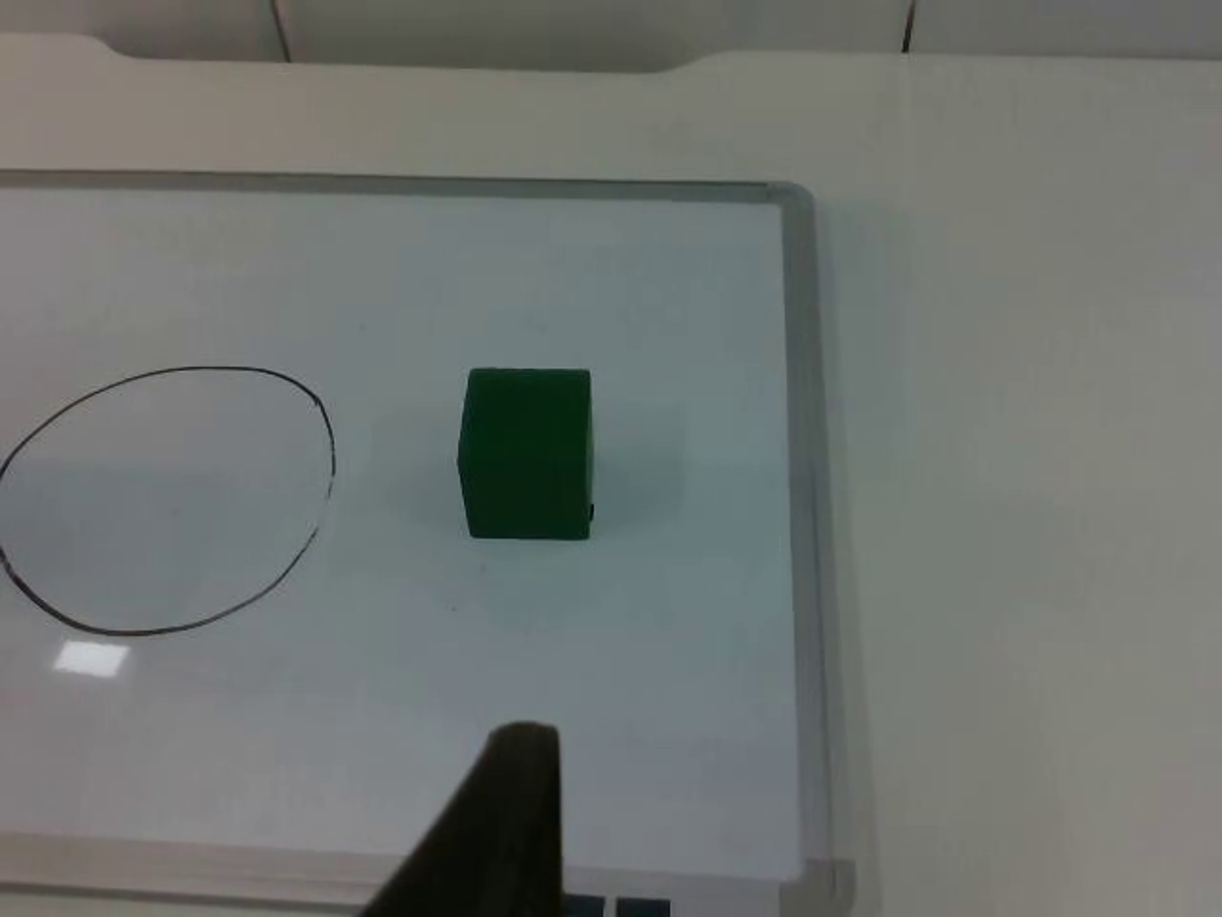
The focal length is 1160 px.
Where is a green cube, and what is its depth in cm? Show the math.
Pixel: (529, 455)
Edges: (525, 369), (525, 539)
Span in the image = 539 - 369 = 170 px
Actual span ≈ 6.8 cm
Distance from the camera = focal length * actual span / span in the image = 1160 * 6.8 / 170 = 46.4 cm
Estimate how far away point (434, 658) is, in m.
0.435
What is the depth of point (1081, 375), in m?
0.520
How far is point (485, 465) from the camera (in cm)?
43.0
